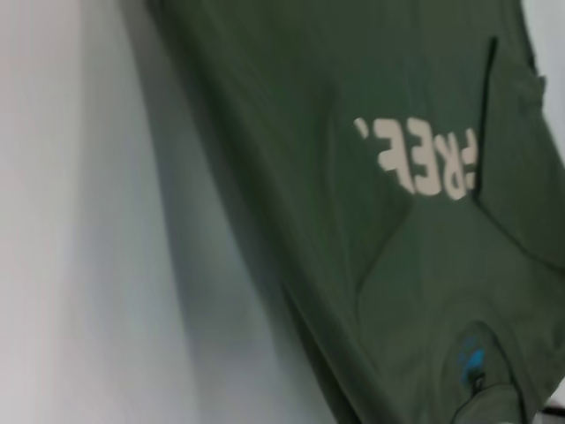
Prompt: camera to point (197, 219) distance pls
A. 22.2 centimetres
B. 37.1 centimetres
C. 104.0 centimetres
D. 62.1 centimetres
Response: A

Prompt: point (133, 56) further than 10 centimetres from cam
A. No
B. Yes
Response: B

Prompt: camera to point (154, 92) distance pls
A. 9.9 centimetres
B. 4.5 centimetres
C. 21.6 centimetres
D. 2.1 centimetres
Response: C

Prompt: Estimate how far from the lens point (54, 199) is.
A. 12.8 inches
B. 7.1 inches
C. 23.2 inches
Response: B

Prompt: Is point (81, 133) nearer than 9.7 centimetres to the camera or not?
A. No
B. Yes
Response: A

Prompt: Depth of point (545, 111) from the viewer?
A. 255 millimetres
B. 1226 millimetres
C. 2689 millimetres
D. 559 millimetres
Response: D

